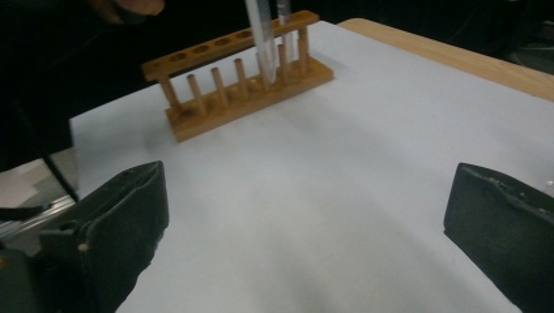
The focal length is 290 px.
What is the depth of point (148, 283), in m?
0.231
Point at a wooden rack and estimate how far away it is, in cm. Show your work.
Pixel: (199, 114)
Endpoints: (227, 35), (254, 111)
Span in the image = sqrt((254 - 227)^2 + (111 - 35)^2) = 81 px
True span ≈ 10.4 cm
Depth = focal length * true span / span in the image = 290 * 10.4 / 81 = 37.2 cm
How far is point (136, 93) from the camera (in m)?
0.482
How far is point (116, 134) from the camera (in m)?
0.397
